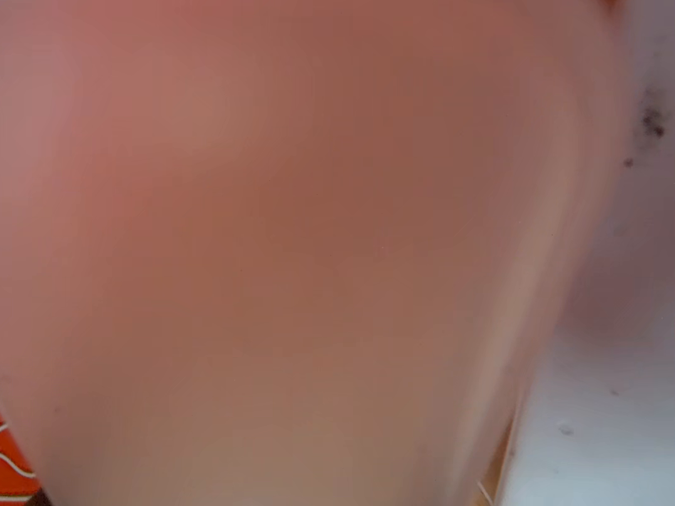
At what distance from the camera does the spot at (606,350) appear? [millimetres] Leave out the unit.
120

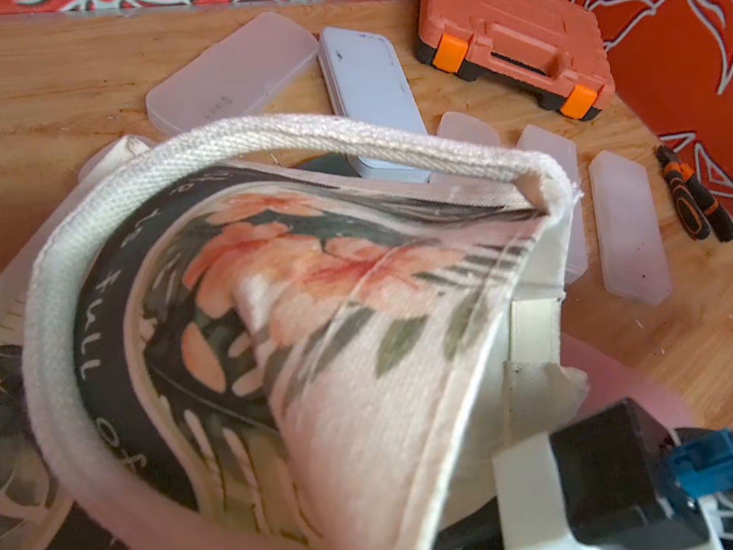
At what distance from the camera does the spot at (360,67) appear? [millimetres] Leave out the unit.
573

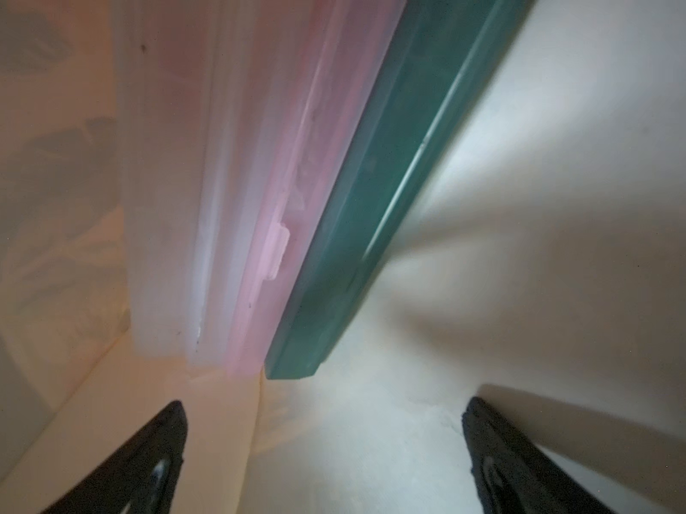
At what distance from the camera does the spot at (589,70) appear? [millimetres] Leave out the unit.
65

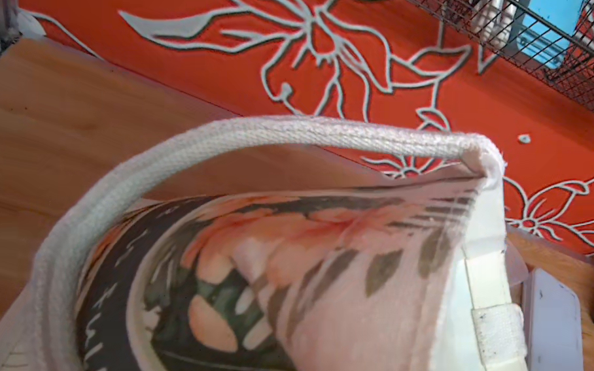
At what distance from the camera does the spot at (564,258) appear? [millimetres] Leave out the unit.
651

